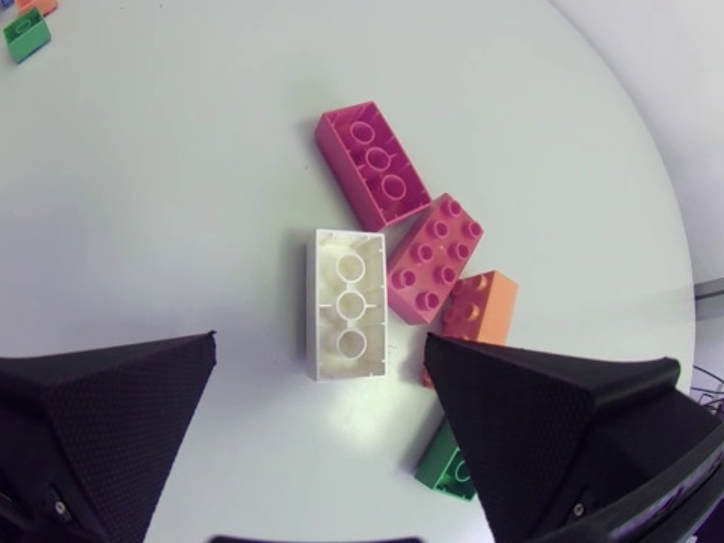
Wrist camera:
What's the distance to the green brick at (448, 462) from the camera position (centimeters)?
About 14 cm from the camera.
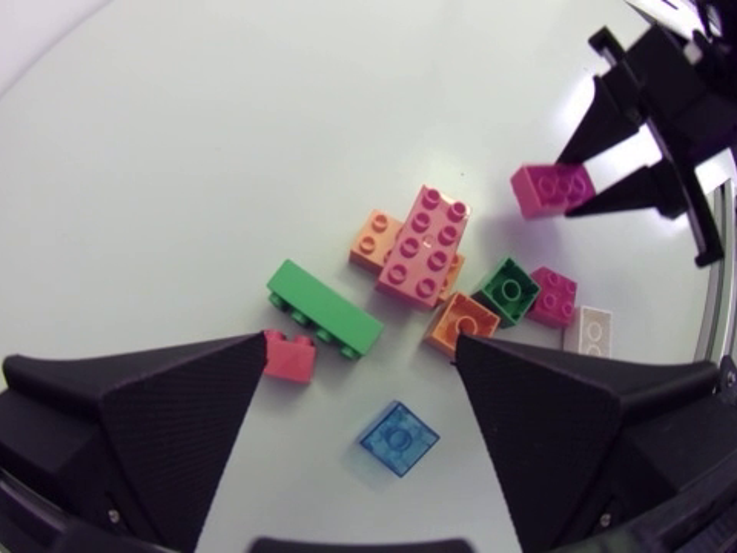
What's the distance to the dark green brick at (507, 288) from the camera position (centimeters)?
About 21 cm from the camera.
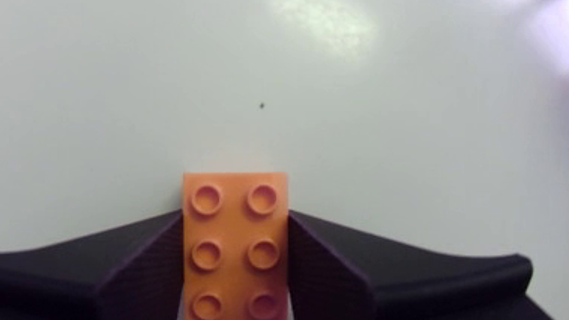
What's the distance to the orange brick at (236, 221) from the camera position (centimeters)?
About 10 cm from the camera.
